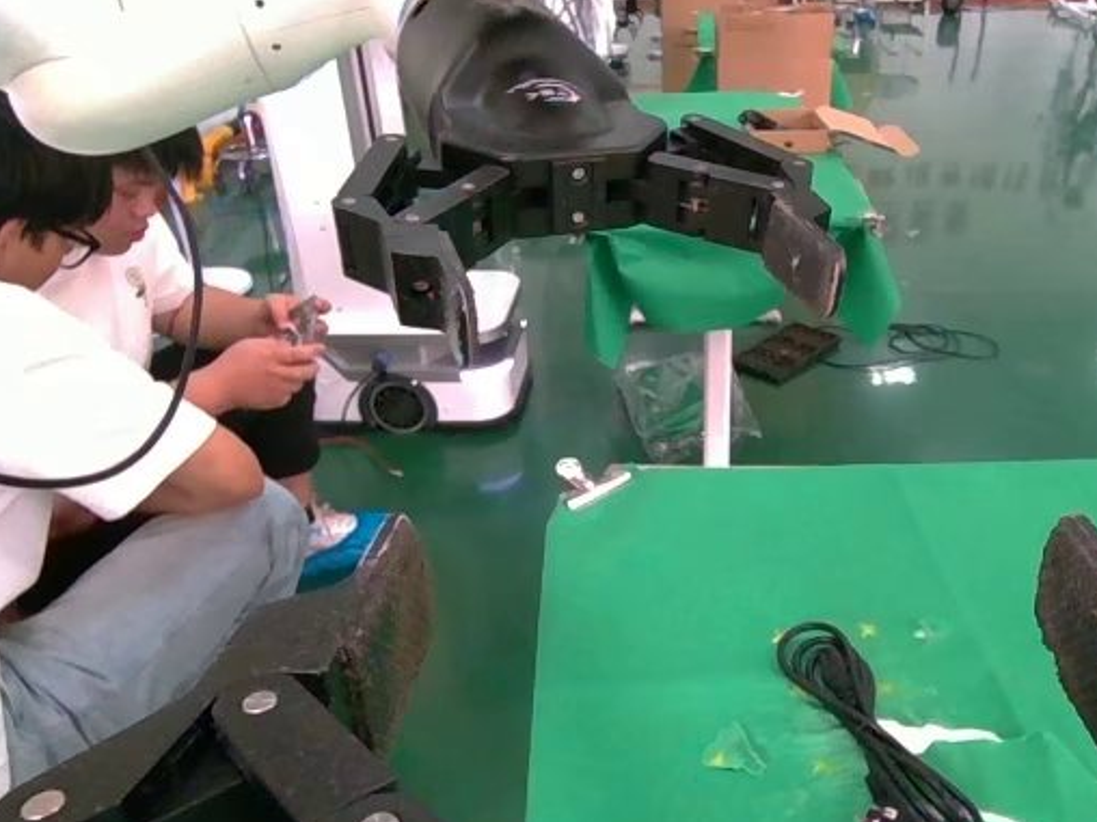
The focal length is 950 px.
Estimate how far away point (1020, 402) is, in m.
2.428
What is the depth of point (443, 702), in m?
1.777
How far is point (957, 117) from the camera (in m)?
4.139
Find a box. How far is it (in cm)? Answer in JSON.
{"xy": [774, 39], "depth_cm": 238.9}
